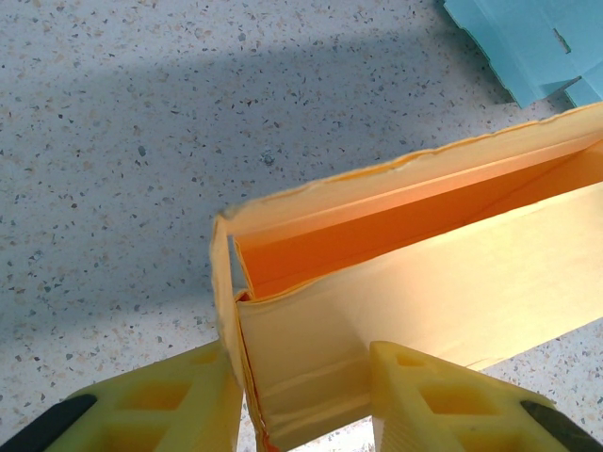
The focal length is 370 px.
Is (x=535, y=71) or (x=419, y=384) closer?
(x=419, y=384)

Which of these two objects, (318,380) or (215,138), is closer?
(318,380)

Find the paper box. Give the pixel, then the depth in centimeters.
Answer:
(424,273), 9.8 centimeters

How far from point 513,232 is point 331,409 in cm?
7.1

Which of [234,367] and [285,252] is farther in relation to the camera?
[285,252]

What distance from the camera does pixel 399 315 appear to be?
9.5 centimetres

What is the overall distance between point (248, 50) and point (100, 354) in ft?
0.571

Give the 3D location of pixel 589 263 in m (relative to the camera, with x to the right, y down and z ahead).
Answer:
(0.087, 0.011, 0.109)

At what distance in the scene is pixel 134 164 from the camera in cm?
18.3

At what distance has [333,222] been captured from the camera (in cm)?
11.0

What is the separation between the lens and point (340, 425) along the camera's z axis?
3.52 inches

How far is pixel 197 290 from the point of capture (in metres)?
0.181

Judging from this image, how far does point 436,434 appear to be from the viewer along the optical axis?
0.054 metres

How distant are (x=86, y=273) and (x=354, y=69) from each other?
18.2 centimetres

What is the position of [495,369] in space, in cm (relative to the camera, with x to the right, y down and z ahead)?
(11.1, 8.3, 20.9)

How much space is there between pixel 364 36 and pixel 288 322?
196 mm

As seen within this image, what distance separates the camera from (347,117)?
0.695ft

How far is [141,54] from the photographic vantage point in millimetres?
192
